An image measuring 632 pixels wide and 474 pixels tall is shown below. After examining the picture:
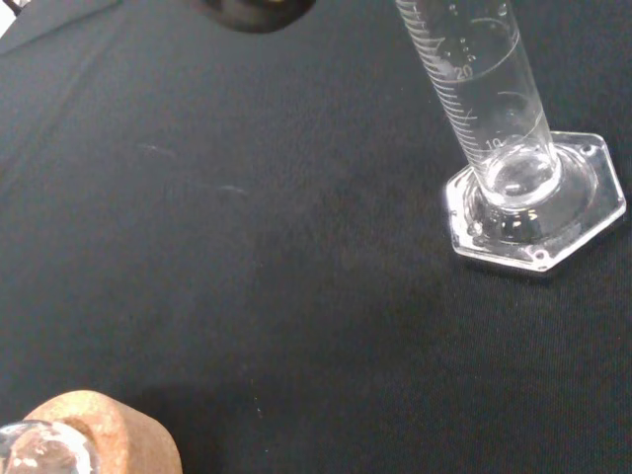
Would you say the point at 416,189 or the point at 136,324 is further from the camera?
the point at 136,324

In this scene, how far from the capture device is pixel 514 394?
0.183 m

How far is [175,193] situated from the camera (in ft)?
1.112

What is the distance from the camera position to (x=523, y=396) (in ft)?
0.596

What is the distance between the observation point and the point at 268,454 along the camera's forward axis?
0.703 ft

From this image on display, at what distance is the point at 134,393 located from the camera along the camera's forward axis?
0.265 meters

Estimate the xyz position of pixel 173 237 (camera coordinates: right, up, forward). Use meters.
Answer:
(-0.076, 0.000, 0.316)

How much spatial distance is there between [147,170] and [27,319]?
0.109 meters

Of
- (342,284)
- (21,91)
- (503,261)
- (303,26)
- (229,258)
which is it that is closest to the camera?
(503,261)

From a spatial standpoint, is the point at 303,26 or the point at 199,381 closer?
the point at 199,381

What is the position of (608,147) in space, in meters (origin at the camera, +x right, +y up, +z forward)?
(0.102, 0.032, 0.215)

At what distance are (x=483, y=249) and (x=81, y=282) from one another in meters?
0.225

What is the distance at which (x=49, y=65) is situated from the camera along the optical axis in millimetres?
567

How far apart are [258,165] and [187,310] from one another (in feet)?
0.280

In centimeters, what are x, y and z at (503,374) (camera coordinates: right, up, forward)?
(5.7, -4.3, 18.8)

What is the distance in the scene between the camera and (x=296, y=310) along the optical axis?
245 mm

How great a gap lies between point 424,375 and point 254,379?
0.230 feet

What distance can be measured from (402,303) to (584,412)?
71mm

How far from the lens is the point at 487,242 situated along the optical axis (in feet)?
0.703

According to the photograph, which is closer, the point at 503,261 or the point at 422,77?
the point at 503,261

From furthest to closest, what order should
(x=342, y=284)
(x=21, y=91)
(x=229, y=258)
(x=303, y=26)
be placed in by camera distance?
(x=21, y=91) > (x=303, y=26) > (x=229, y=258) > (x=342, y=284)

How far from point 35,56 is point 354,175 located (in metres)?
0.471

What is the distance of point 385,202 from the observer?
0.254 metres
